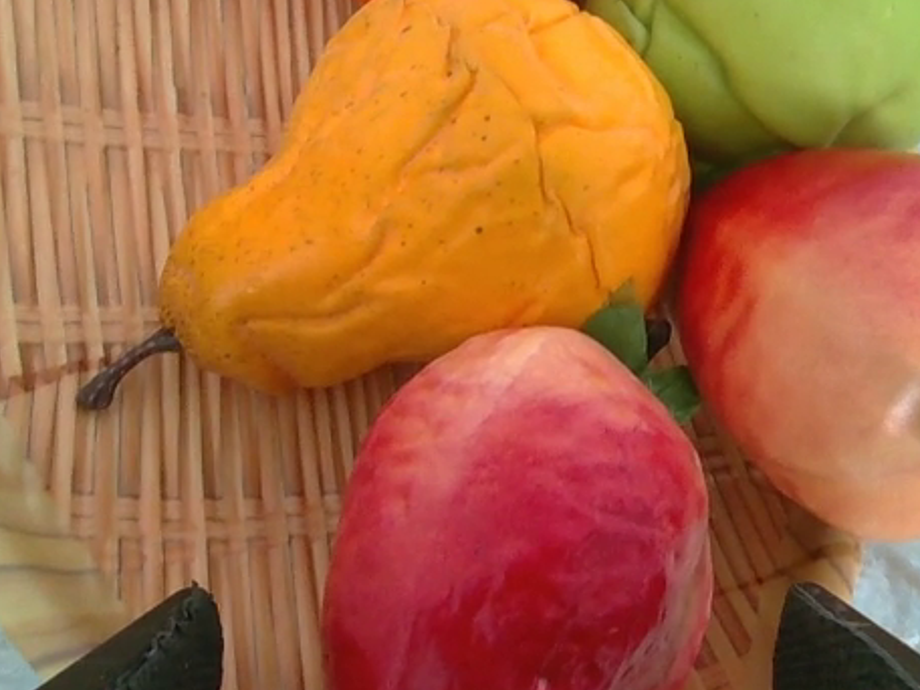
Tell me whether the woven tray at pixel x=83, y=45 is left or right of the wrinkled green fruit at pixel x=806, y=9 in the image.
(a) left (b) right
a

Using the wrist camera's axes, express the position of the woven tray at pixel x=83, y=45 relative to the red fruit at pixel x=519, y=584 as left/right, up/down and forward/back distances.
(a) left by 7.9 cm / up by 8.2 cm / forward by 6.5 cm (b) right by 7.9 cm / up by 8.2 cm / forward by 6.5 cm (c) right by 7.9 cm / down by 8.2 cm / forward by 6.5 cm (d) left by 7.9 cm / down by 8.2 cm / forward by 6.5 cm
a

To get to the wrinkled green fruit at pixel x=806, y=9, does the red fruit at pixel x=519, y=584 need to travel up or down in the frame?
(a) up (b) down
a

